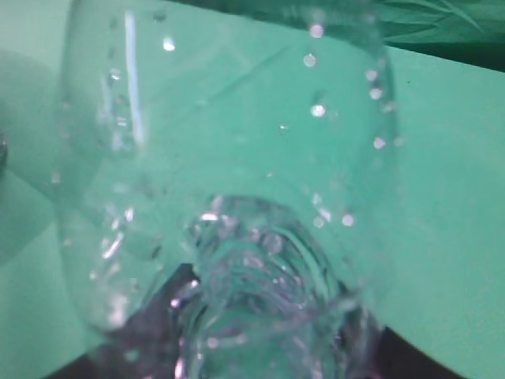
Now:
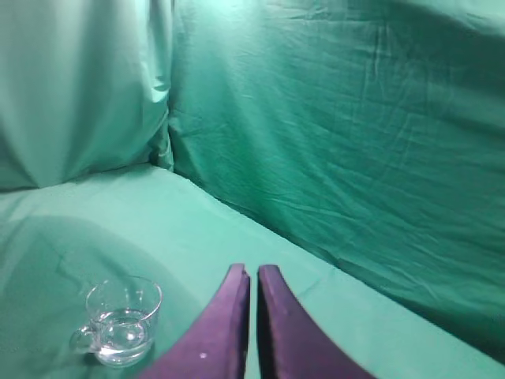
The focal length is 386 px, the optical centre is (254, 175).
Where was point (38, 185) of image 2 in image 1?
out of view
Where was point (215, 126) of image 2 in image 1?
out of view
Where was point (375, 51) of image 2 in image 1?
out of view
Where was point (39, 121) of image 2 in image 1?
out of view
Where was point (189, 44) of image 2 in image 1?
out of view
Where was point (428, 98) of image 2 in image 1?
out of view
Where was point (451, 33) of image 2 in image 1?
out of view
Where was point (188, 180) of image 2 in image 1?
out of view
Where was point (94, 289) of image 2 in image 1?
out of view
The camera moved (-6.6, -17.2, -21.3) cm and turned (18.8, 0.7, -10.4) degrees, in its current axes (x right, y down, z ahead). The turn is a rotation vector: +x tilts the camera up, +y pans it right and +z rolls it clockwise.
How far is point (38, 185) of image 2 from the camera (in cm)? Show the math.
Same point in image 1: out of view, so can't triangulate
Depth ≈ 88.0 cm
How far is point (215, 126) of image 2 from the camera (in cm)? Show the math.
Same point in image 1: out of view, so can't triangulate
Depth ≈ 89.9 cm
